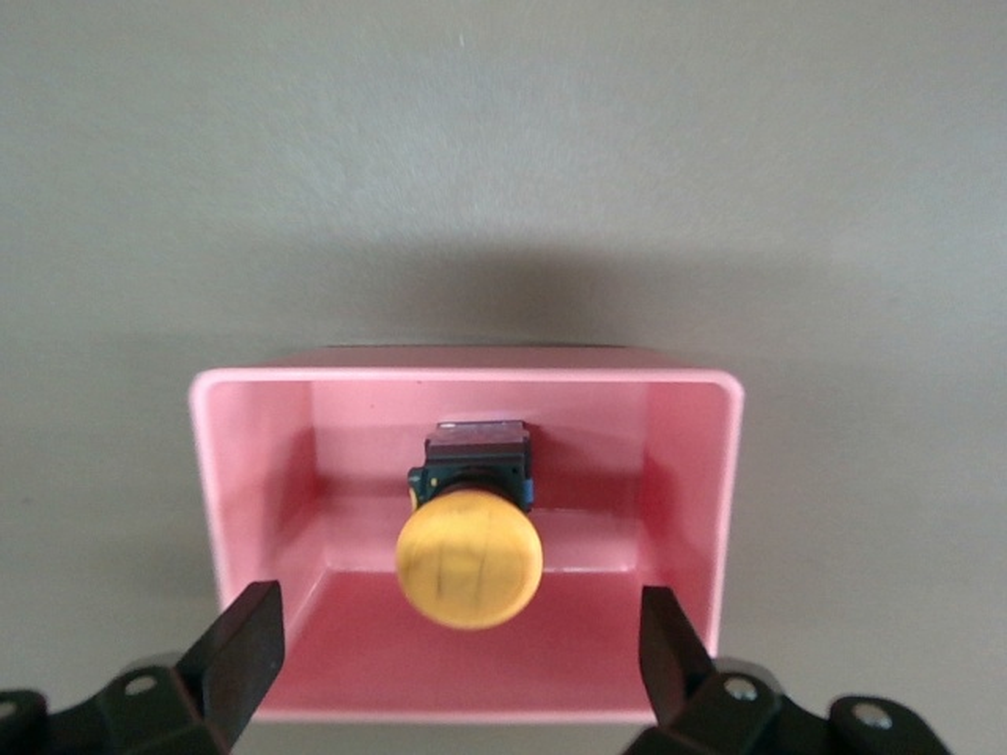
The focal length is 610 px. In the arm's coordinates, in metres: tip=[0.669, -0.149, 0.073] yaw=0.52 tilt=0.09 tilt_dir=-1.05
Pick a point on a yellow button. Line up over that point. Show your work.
Yellow button: at (469, 546)
Spot straight below the gripper: (467, 601)
Gap right in the picture ≈ 0.001 m
Gap up in the picture ≈ 0.016 m
Picture right, in the arm's axes = (cos(yaw), sin(yaw)) = (cos(0.52), sin(0.52)) = (0.868, 0.497)
Picture up, in the arm's axes = (-sin(yaw), cos(yaw)) = (-0.497, 0.868)
Move = gap right · picture right + gap up · picture up = 0.001 · (0.868, 0.497) + 0.016 · (-0.497, 0.868) = (-0.007, 0.014) m
Goal = tip + move = (0.669, -0.149) + (-0.007, 0.014) = (0.662, -0.135) m
Distance to move = √((-0.007)² + 0.014²) = 0.016 m
Lined up before the move (within 0.02 m)? 0.016 < 0.02, so yes
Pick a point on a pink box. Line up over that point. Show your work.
Pink box: at (309, 439)
Spot straight below the gripper: (467, 601)
Gap right in the picture ≈ -0.062 m
Gap up in the picture ≈ 0.024 m
Picture right, in the arm's axes = (cos(yaw), sin(yaw)) = (cos(0.52), sin(0.52)) = (0.868, 0.497)
Picture up, in the arm's axes = (-sin(yaw), cos(yaw)) = (-0.497, 0.868)
Move = gap right · picture right + gap up · picture up = -0.062 · (0.868, 0.497) + 0.024 · (-0.497, 0.868) = (-0.066, -0.010) m
Goal = tip + move = (0.669, -0.149) + (-0.066, -0.010) = (0.603, -0.159) m
Distance to move = √((-0.066)² + (-0.010)²) = 0.067 m
Lined up before the move (within 0.02 m)? 0.067 ≥ 0.02, so no
